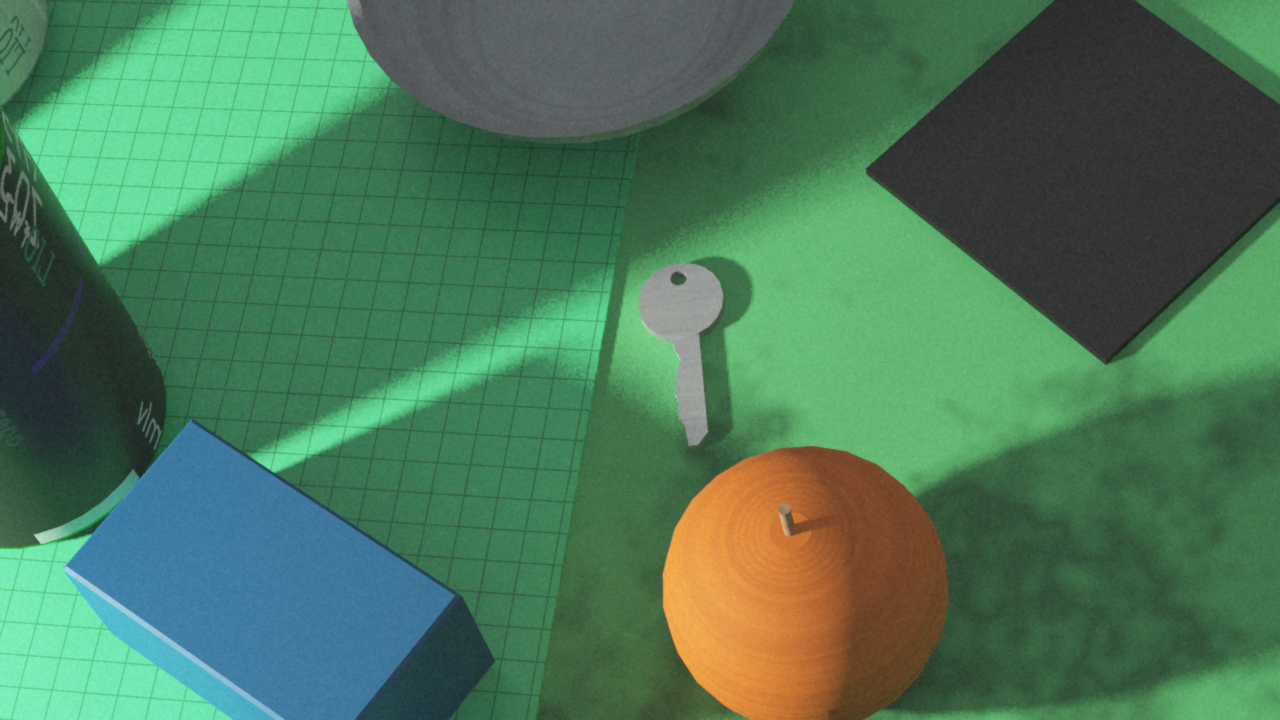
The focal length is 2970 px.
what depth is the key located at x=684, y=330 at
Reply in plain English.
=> I'd say 0.700 meters.
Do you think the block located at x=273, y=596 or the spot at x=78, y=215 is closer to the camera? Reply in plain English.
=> The block located at x=273, y=596 is nearer the lens.
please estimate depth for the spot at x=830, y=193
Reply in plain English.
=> I'd say 0.716 meters.
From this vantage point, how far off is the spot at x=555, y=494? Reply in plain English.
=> The camera is 0.686 meters from the spot at x=555, y=494.
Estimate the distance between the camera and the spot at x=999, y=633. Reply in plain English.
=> Around 0.653 meters.
